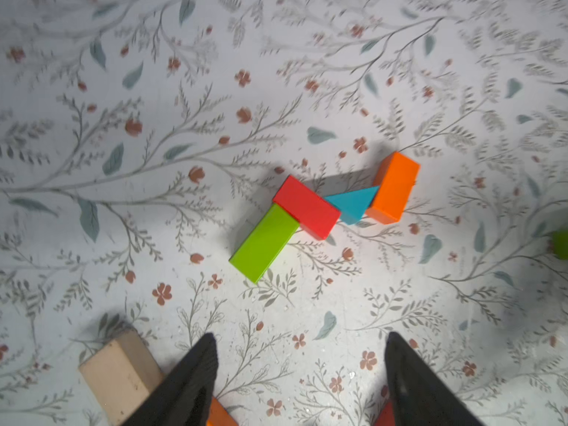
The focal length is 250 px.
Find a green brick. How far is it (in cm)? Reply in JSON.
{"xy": [263, 243], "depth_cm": 21.2}
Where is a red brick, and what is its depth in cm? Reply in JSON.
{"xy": [306, 206], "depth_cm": 22.3}
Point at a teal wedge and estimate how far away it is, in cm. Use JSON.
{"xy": [352, 206], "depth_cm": 22.7}
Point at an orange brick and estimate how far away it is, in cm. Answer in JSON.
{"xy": [394, 187], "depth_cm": 23.6}
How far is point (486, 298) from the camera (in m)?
0.26
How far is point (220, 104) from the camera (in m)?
0.26
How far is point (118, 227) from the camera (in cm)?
22.5
